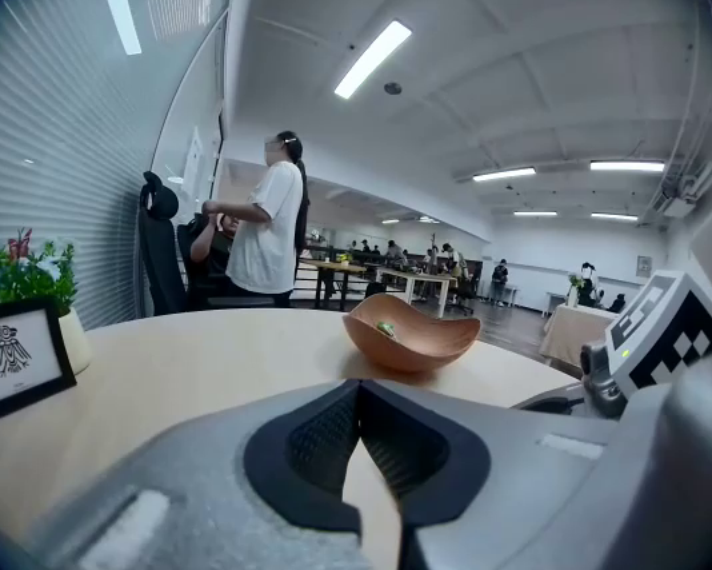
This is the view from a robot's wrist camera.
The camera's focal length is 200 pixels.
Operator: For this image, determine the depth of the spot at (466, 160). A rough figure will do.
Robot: I'd estimate 347 cm.
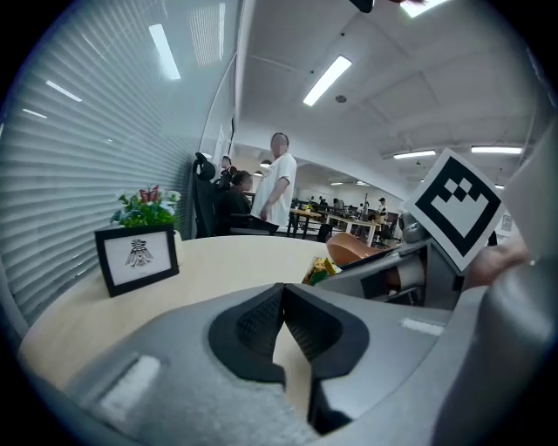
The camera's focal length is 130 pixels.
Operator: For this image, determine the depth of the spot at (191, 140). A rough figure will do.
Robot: I'd estimate 70 cm.
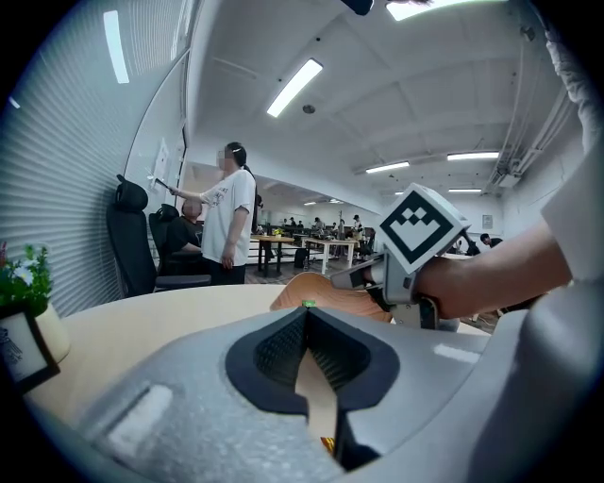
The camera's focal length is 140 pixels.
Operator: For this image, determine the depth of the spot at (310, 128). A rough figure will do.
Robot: I'd estimate 285 cm.
